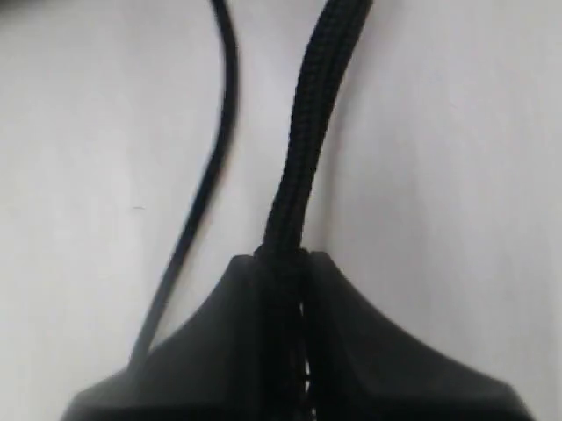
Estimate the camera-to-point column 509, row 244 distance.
7.1 inches
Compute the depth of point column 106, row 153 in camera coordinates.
7.9 inches
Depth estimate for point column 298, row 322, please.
4.6 inches
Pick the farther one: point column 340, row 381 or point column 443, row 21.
point column 443, row 21
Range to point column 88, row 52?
7.8 inches
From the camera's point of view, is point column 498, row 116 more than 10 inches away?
no
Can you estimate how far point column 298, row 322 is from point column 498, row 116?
4.9 inches
